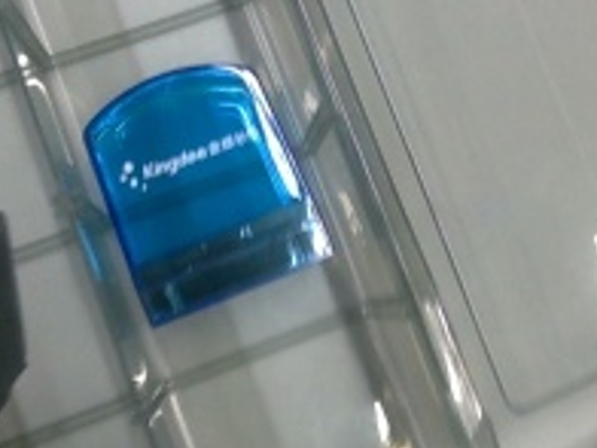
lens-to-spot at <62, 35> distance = 18.9 cm
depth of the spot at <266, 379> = 18.2 cm
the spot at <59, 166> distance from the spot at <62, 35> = 3.8 cm
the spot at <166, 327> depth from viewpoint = 18.0 cm
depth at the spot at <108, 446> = 17.4 cm
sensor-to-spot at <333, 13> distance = 19.6 cm
